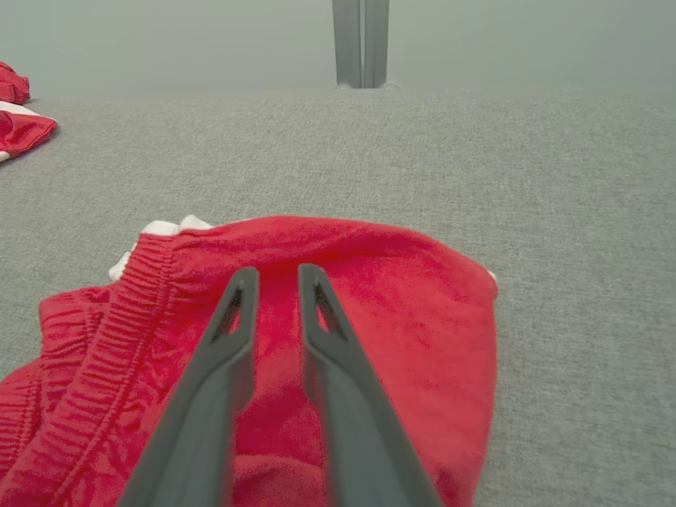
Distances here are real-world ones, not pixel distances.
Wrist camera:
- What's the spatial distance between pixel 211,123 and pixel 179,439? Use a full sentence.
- The segment joining pixel 211,123 and pixel 179,439 has a length of 12 inches.
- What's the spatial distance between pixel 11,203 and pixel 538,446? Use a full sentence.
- The segment joining pixel 11,203 and pixel 538,446 has a length of 13 inches.
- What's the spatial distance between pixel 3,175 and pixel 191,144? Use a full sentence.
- The segment joining pixel 3,175 and pixel 191,144 has a length of 6 inches.
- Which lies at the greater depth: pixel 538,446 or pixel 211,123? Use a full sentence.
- Of pixel 538,446 and pixel 211,123, the camera is farther from pixel 211,123.
